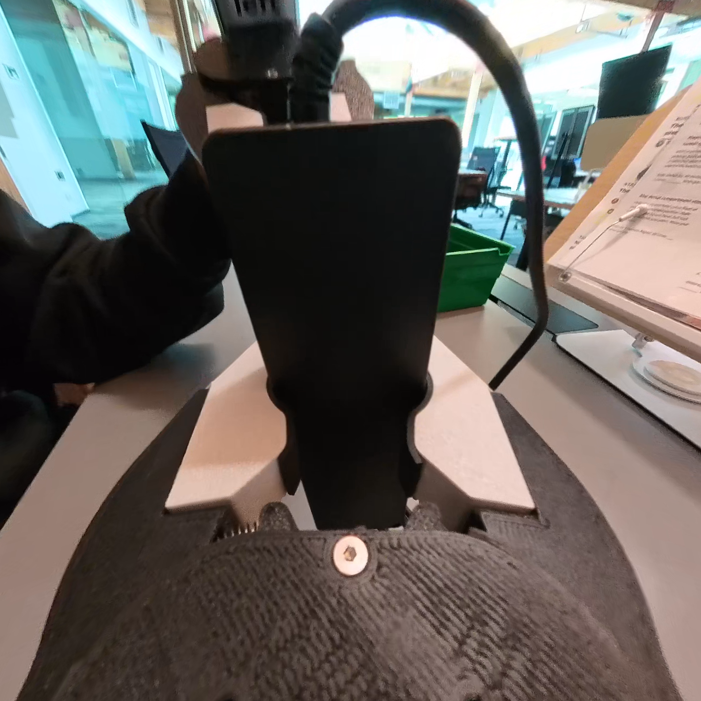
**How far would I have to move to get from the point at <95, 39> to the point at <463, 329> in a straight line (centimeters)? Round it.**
About 672 centimetres

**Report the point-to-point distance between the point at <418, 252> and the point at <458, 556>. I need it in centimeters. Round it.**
About 6 centimetres

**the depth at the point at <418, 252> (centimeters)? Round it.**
About 6 centimetres

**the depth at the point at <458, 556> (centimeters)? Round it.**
About 5 centimetres

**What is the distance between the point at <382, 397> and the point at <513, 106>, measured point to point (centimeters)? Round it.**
About 7 centimetres

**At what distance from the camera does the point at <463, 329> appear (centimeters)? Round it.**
About 45 centimetres

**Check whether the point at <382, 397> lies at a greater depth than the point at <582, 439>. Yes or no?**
No

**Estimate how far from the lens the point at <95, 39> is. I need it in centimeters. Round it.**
About 408 centimetres

